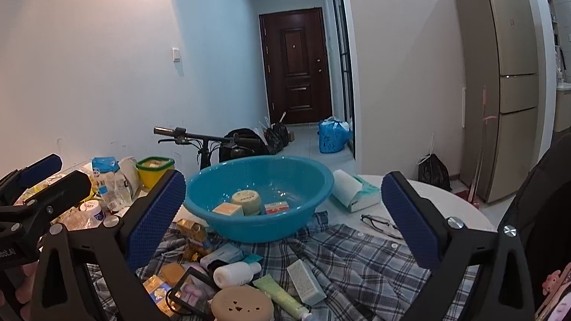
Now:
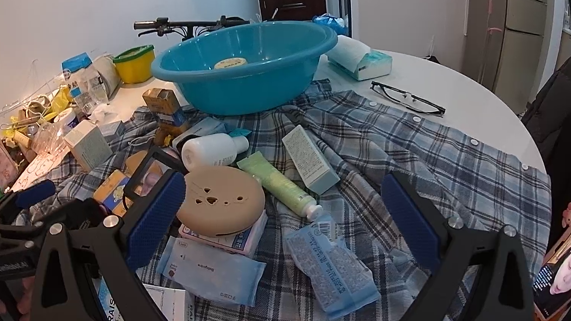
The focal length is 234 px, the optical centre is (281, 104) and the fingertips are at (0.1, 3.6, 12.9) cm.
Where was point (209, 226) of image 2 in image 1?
out of view
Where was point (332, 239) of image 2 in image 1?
out of view
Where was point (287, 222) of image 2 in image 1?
out of view
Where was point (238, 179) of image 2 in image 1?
[256, 296]
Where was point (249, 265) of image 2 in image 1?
out of view
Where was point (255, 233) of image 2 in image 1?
out of view
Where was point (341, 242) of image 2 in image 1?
out of view
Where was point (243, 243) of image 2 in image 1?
out of view
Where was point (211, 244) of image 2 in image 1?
out of view
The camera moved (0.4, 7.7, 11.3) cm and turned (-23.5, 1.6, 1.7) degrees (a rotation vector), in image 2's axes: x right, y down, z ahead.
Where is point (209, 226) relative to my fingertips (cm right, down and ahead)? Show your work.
Match in image 1: out of view, so can't triangulate
Estimated depth ≈ 15.2 cm
Right of the camera ≈ -5.4 cm
Down from the camera ≈ 9.2 cm
Offset = (right, down, depth) − fingertips = (-5.4, 9.2, 15.2) − (0.1, 3.6, 12.9) = (-5.5, 5.6, 2.3) cm
Between the fingers? no
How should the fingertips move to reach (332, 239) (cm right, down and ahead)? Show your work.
Match in image 1: out of view, so can't triangulate
Estimated depth ≈ 15.0 cm
Right of the camera ≈ 3.8 cm
Down from the camera ≈ 10.1 cm
Offset = (right, down, depth) − fingertips = (3.8, 10.1, 15.0) − (0.1, 3.6, 12.9) = (3.7, 6.5, 2.1) cm
Between the fingers? no
